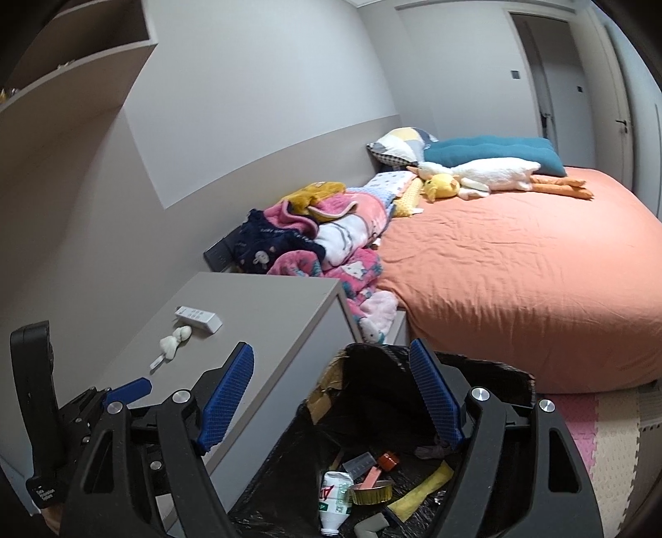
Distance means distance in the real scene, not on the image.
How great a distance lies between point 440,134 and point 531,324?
236.3 centimetres

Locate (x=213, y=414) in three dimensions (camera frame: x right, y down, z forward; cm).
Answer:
(-3.9, 4.5, 6.9)

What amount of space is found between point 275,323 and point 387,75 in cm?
283.4

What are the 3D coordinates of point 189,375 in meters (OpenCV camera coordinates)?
(-0.222, 0.150, 0.332)

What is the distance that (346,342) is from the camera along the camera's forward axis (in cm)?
45.1

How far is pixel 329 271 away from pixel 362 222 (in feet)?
0.852

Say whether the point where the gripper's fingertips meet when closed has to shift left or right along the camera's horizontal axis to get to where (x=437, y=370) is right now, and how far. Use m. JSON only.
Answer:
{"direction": "right", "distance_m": 0.039}

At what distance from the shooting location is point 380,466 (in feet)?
1.212

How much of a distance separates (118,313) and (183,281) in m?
0.219

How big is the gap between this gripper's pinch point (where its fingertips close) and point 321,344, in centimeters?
26.4

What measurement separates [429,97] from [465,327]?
247.4 centimetres

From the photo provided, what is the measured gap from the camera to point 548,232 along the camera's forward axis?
71.8cm

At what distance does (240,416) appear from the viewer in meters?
0.251

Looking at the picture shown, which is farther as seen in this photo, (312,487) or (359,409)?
(359,409)

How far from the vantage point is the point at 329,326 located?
400mm

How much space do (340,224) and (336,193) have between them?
0.599 feet

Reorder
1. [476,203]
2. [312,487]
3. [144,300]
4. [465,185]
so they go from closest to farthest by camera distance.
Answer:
1. [312,487]
2. [144,300]
3. [476,203]
4. [465,185]

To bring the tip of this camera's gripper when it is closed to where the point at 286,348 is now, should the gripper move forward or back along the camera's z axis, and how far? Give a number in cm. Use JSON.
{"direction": "forward", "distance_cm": 19.7}

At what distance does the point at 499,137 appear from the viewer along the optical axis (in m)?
1.383

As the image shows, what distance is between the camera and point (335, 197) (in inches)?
35.76

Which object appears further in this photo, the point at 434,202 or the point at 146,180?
the point at 434,202

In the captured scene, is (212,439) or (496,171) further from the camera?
(496,171)

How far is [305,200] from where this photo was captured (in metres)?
0.796

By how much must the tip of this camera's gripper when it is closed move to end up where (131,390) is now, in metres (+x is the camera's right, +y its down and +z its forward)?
(-0.189, 0.069, 0.036)

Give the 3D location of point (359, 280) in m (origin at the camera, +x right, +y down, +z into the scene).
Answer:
(0.081, 0.005, 0.738)

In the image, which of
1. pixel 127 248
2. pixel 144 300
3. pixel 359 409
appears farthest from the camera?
pixel 144 300

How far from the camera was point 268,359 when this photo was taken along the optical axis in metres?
0.319
